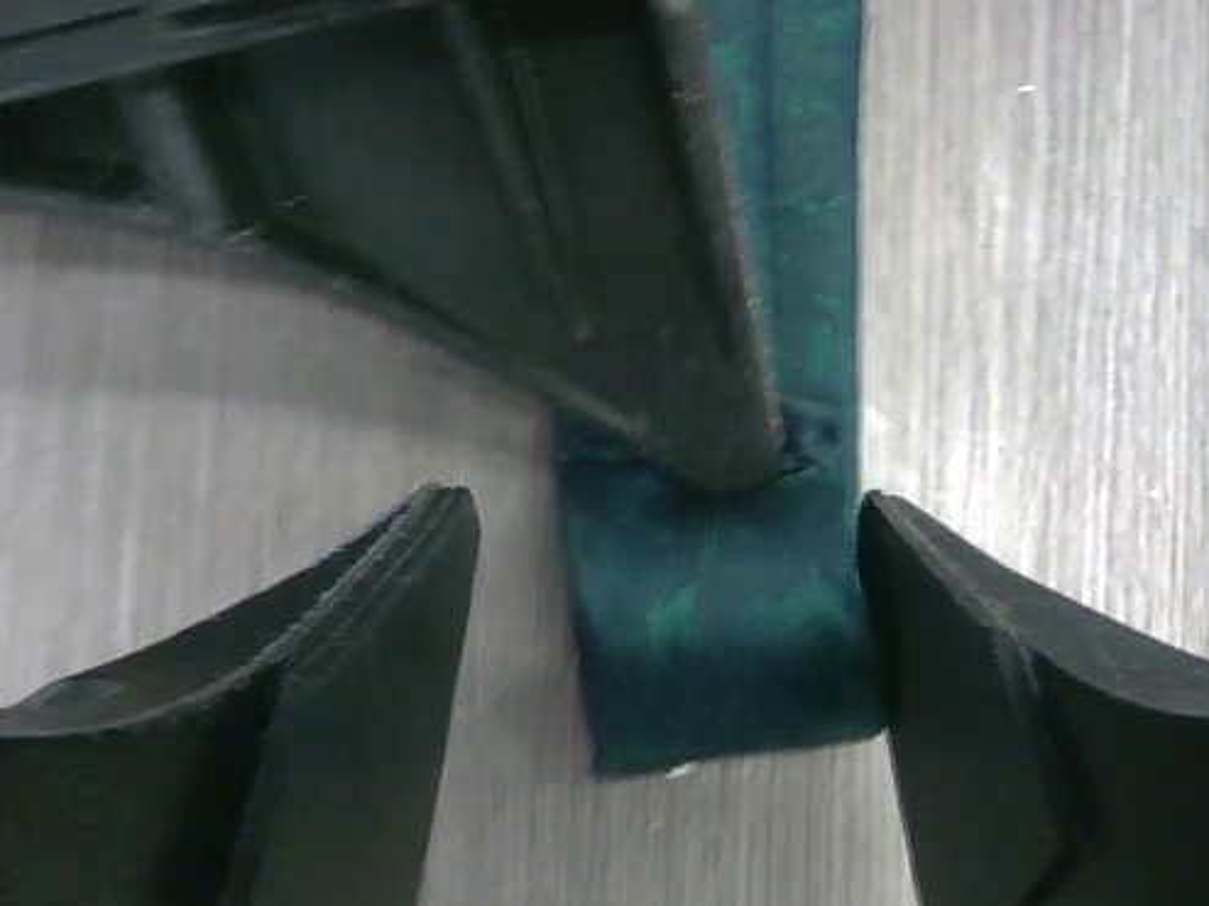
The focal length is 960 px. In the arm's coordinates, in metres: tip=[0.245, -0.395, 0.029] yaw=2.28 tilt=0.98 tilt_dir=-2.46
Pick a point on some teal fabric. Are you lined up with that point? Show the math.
Teal fabric: pixel (720, 623)
Where the gripper would land, going straight down: (666, 514)
Error right in the image ≈ 0.008 m
Error up in the image ≈ -0.016 m
Image right, in the arm's axes = (cos(yaw), sin(yaw)) = (cos(2.28), sin(2.28)) = (-0.651, 0.759)
Image up, in the arm's axes = (-sin(yaw), cos(yaw)) = (-0.759, -0.651)
Move = error right * image right + error up * image up = 0.008 * (-0.651, 0.759) + (-0.016) * (-0.759, -0.651) = (0.007, 0.016) m
New position = tip + move = (0.245, -0.395) + (0.007, 0.016) = (0.252, -0.379) m
Length of the move = sqrt(0.007^2 + 0.016^2) = 0.017 m
Lined up (within 0.02 m)? 0.017 < 0.02, so yes
